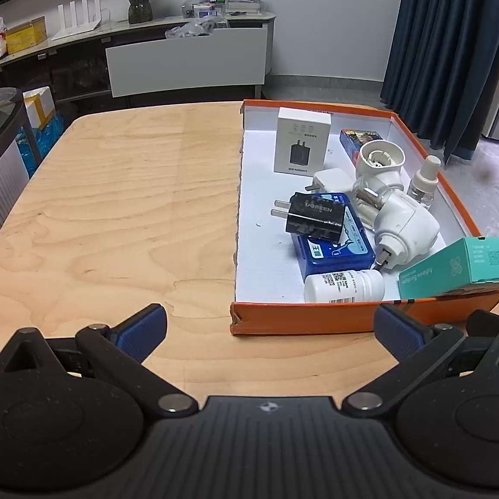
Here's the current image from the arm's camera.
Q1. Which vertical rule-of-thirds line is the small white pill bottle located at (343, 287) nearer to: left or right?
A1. right

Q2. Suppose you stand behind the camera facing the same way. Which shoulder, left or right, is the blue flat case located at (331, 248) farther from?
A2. left

